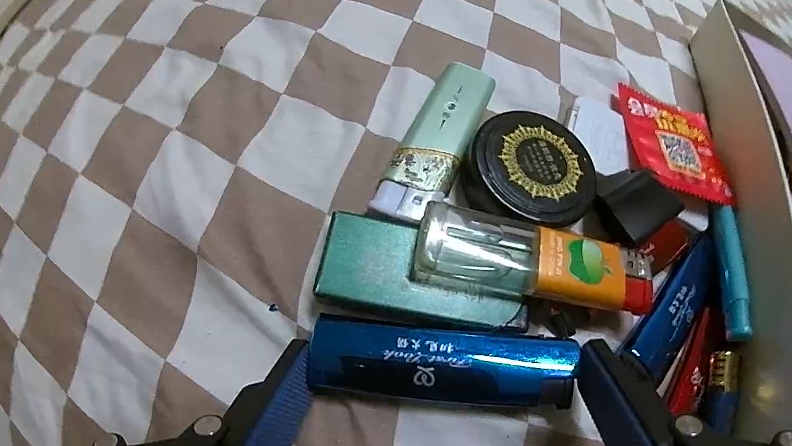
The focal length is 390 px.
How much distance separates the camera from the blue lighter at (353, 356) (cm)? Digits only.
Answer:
10.3
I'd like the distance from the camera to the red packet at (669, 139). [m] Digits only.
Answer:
0.163
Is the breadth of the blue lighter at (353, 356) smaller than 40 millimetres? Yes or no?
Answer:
Yes.
